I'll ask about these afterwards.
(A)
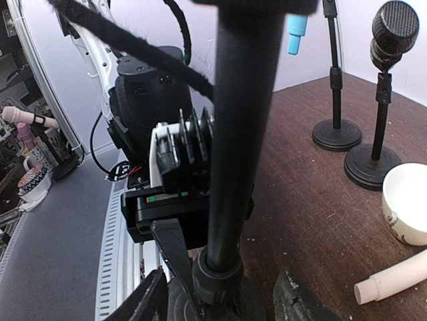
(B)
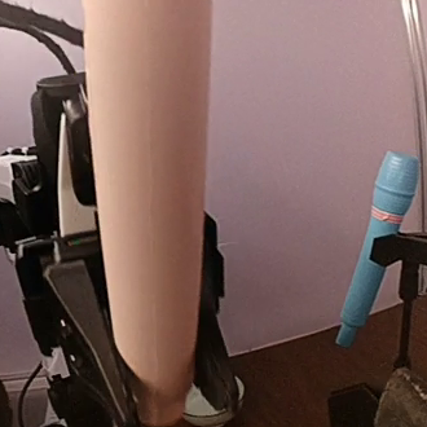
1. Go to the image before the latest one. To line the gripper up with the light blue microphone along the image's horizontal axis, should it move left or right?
right
